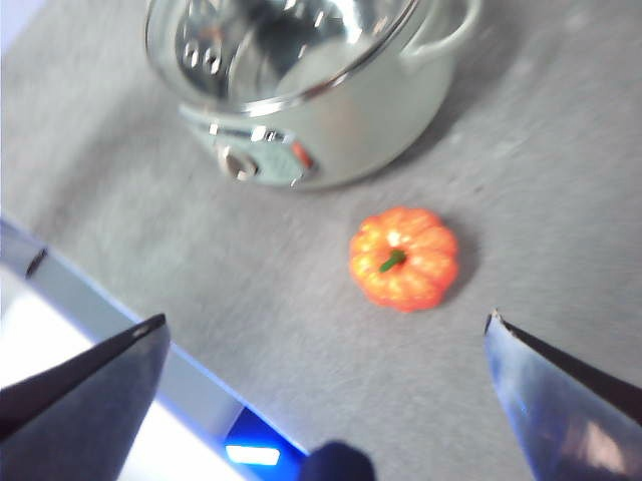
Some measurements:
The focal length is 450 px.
Width-wise, the orange pumpkin comes in at 77mm.
